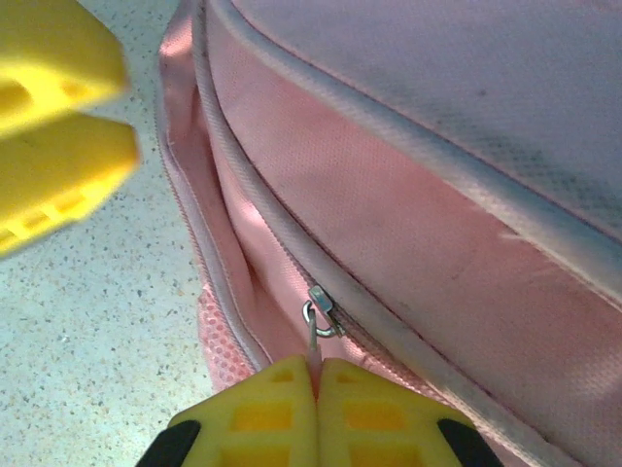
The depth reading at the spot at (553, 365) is 3 inches.
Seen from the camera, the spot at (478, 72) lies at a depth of 3 inches.
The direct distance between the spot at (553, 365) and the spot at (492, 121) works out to 2 inches.
